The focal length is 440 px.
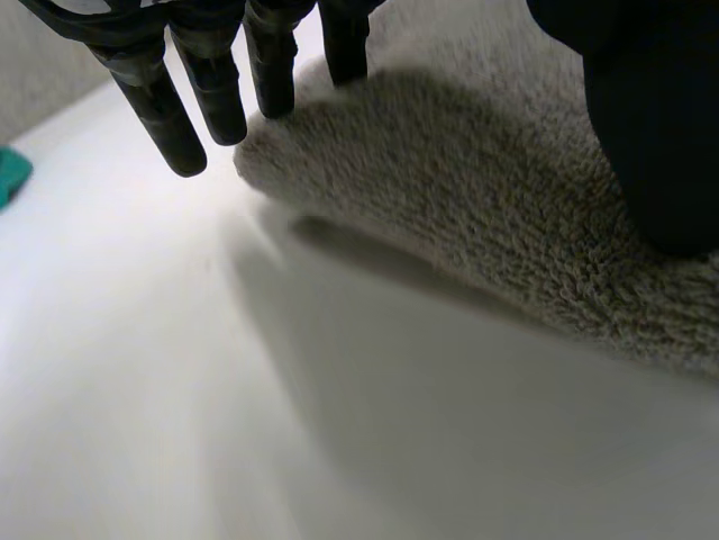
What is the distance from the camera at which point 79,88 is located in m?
0.572

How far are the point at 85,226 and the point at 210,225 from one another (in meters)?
0.115

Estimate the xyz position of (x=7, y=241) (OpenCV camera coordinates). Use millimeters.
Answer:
(-260, -24, 321)

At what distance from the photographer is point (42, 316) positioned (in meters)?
0.242

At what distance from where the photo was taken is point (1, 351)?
0.779 feet

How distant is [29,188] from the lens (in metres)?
0.384

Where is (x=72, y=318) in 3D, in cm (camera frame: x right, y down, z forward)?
(-15.2, 2.4, 23.1)

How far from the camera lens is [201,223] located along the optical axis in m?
0.239

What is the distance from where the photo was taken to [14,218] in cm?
34.6

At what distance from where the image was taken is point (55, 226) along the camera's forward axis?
0.307 m

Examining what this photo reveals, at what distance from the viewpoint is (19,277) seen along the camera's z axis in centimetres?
27.8

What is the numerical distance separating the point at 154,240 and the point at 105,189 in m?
0.108

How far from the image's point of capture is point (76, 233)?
28.8cm

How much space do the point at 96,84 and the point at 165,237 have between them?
475 millimetres

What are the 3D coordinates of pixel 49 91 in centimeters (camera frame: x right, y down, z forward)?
(-39.9, -23.4, 56.0)

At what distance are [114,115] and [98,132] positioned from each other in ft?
0.106
